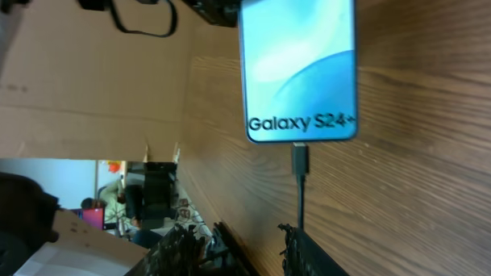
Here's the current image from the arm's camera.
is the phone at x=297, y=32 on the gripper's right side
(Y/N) Y
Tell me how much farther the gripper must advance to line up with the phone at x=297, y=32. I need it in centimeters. 11.1 centimeters
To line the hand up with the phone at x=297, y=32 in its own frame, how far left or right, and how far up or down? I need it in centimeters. 3.5 centimeters to the right; 6.7 centimeters up
